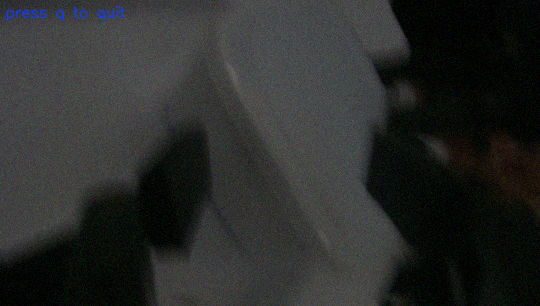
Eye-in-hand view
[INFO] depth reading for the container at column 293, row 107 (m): 0.11
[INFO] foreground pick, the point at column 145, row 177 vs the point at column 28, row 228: point at column 145, row 177
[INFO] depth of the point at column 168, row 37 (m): 0.16
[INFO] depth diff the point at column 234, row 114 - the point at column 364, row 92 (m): -0.06
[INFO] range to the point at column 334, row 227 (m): 0.11
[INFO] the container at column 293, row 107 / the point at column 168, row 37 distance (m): 0.10
